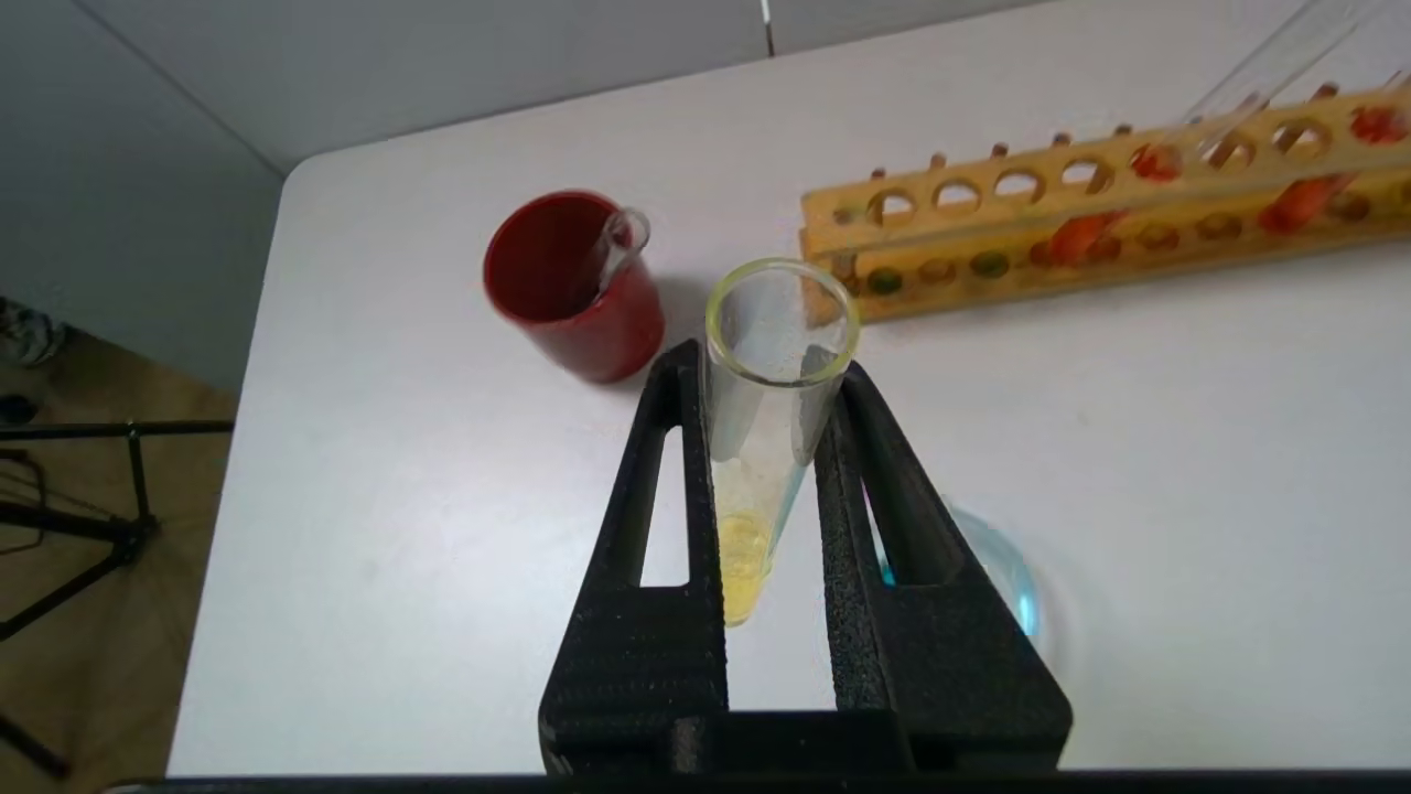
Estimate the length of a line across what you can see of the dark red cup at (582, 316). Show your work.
Real size ~ 11.0 cm
Endpoints: (530, 202), (612, 380)
Apparent size = sqrt((612 - 530)**2 + (380 - 202)**2) = 196 px
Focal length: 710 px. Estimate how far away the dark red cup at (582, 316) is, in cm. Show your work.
Depth = focal length * real size / apparent size = 710 * 11.0 / 196 = 39.8 cm
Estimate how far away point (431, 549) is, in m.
0.423
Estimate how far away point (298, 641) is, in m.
0.418
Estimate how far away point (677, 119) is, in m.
0.506
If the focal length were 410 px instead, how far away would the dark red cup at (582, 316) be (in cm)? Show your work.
Depth = focal length * real size / apparent size = 410 * 11.0 / 196 = 23.0 cm
